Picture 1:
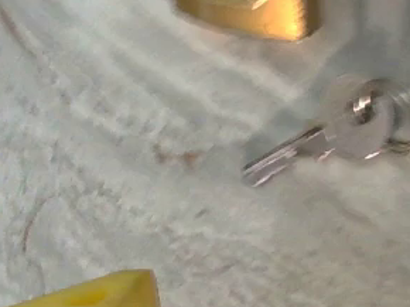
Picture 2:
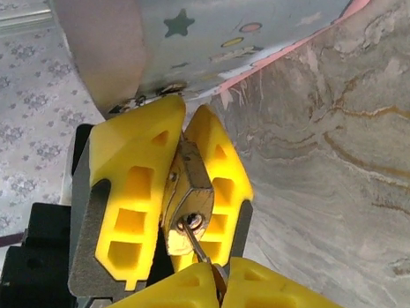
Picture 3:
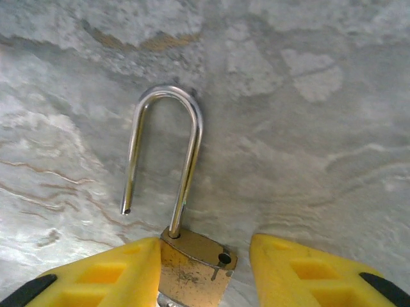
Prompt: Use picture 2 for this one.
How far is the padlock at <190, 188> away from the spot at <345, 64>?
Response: 6.0 cm

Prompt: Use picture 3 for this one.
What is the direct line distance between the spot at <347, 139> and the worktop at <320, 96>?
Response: 1.4 cm

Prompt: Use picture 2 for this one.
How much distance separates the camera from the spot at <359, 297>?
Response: 13.3 cm

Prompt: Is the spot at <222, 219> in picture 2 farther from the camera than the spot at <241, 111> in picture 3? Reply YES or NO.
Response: YES

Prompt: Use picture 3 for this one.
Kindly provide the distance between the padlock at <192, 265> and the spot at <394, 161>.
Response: 7.2 cm

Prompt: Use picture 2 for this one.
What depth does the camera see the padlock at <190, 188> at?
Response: 10.2 cm

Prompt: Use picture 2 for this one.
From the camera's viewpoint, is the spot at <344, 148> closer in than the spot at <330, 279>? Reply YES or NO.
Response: YES

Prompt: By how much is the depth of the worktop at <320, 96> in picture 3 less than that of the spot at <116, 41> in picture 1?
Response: 6.2 cm

